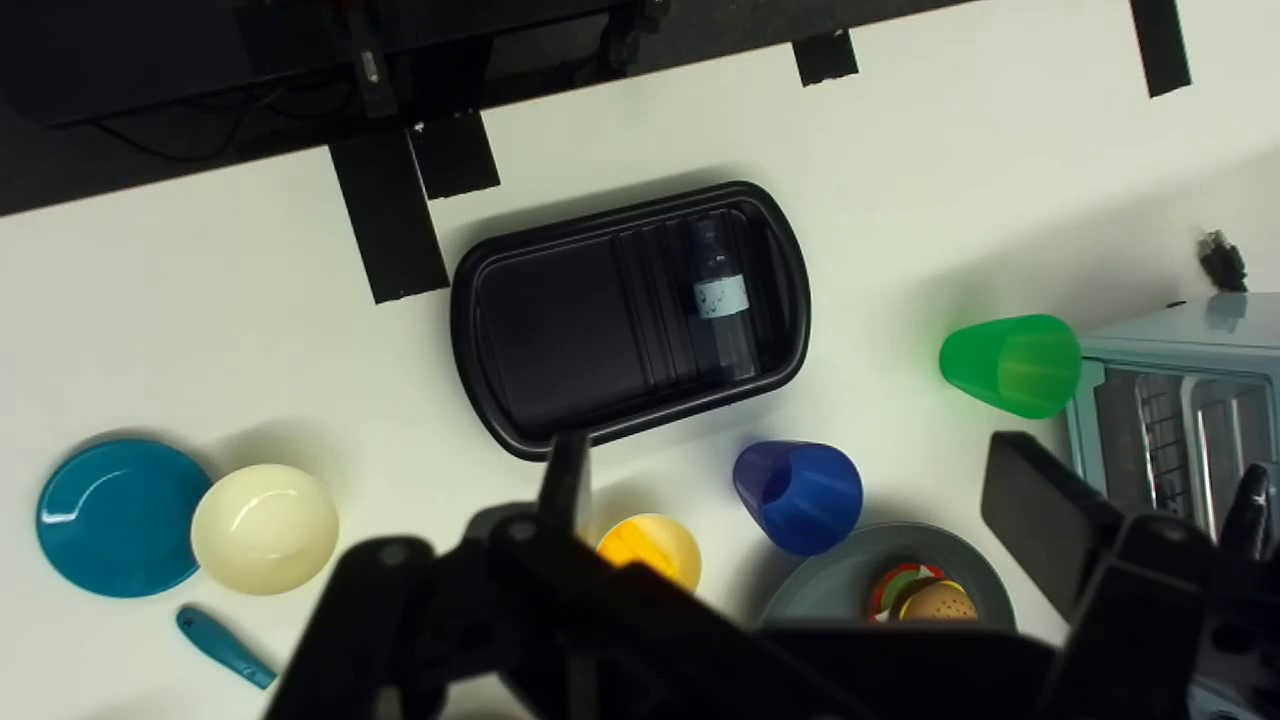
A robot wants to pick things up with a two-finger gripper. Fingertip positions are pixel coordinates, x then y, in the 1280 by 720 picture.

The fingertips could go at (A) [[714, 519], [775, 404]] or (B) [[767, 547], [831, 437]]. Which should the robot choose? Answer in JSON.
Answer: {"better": "B", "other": "slips"}

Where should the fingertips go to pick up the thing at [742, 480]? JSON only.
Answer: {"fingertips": [[765, 546], [826, 434]]}

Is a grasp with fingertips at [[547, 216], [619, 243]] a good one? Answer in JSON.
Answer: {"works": false, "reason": "finger_hits_object"}

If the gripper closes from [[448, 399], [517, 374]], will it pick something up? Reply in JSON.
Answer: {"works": true}

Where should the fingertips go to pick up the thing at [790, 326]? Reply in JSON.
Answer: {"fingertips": [[651, 382], [664, 432]]}

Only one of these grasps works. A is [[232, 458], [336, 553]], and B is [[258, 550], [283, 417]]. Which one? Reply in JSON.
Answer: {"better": "A", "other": "finger_hits_object"}

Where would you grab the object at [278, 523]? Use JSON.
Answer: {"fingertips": [[210, 480], [336, 551]]}

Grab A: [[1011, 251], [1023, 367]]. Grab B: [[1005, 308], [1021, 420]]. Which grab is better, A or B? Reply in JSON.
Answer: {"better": "B", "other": "finger_hits_object"}

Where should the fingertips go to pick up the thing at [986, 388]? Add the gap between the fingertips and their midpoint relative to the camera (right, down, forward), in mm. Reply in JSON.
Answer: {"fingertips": [[1004, 421], [1023, 303]], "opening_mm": 90, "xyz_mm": [280, 1, 554]}

